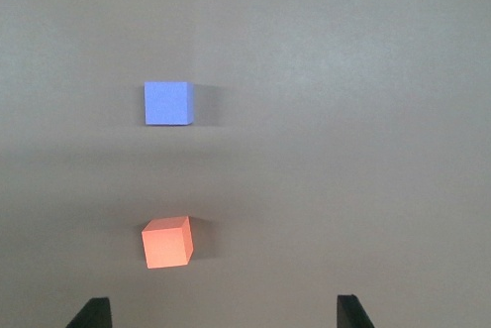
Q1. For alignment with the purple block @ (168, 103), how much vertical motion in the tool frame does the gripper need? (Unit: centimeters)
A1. up 9.9 cm

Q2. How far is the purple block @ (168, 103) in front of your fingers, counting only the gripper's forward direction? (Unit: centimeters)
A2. about 39.2 cm

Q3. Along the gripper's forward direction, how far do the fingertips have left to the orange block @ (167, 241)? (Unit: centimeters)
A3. about 40.6 cm

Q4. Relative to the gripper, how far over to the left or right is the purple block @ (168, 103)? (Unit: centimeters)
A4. left 10.0 cm

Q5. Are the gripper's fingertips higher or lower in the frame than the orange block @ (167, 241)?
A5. lower

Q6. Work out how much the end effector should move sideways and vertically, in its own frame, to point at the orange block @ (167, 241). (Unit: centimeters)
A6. left 10.9 cm and down 10.6 cm

